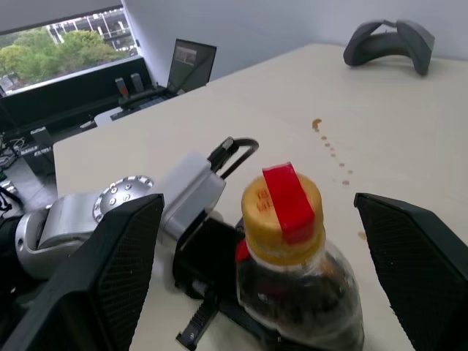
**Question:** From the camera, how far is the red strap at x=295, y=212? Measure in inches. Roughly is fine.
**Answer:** 4

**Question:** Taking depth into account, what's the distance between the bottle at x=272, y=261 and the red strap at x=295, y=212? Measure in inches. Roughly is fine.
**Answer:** 1

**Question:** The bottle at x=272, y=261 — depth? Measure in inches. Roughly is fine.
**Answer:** 4

